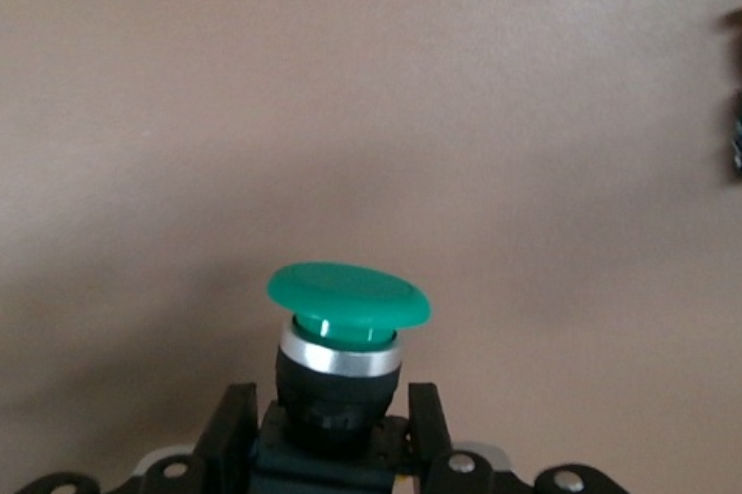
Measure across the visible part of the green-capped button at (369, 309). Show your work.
True span ≈ 3.7 cm
Endpoints: (270, 296), (428, 318)
Apparent span = √((428 - 270)² + (318 - 296)²) = 160 px
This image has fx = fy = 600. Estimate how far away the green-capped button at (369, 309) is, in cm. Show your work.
Distance from the camera = focal length × true span / apparent span = 600 × 3.7 / 160 = 13.9 cm
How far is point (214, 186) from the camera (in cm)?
28.6
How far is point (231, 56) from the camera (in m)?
0.277
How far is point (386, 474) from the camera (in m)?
0.132
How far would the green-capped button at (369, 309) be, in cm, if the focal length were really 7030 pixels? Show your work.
Distance from the camera = focal length × true span / apparent span = 7030 × 3.7 / 160 = 162.6 cm
